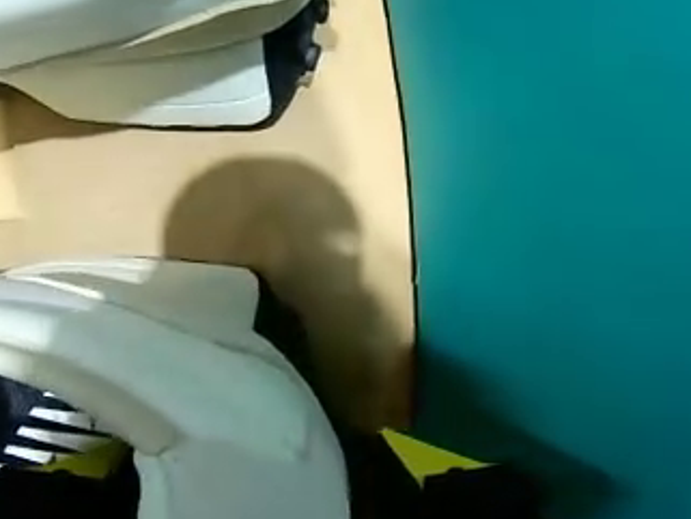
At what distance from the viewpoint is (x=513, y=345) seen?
0.11m

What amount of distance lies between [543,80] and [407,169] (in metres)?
0.08

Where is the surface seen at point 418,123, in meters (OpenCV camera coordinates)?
(0.027, -0.047, 0.154)

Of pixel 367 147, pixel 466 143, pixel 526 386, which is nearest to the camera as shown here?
pixel 526 386

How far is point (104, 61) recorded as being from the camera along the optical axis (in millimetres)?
99

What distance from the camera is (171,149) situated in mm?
143

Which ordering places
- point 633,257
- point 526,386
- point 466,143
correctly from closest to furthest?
point 633,257
point 526,386
point 466,143

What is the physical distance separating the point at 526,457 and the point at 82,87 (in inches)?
6.31

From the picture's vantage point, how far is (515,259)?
0.11m

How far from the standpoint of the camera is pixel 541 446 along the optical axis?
0.10 metres

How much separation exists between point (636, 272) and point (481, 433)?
75 mm

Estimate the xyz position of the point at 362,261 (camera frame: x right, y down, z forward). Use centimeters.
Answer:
(0.6, 0.1, 16.4)

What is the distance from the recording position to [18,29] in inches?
2.41

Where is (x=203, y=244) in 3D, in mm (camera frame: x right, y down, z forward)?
(-47, -5, 148)

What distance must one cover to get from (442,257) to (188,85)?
96mm

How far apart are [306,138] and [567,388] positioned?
11.5cm

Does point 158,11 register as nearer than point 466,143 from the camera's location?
Yes

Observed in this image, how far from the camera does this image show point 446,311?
0.486ft

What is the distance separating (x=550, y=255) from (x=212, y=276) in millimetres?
91

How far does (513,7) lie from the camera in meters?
0.09

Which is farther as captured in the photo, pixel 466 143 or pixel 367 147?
pixel 367 147

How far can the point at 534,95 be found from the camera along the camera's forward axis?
0.10 metres

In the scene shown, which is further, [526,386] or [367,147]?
[367,147]
